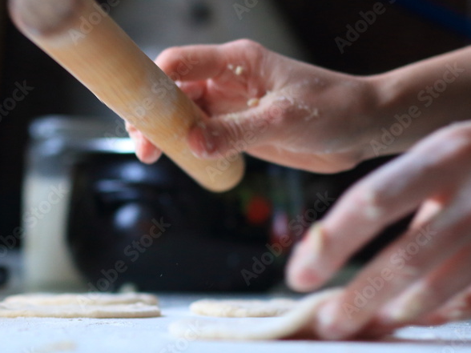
Tell me the distance from the camera to the black pot near [179, 226]. Measure in cm. Reply in plain English.

It's roughly 86.2 cm from the lens.

What distance is the raw dough near [76, 306] from the camera at, in cm? Reply in plain English.

It's about 59.1 cm away.

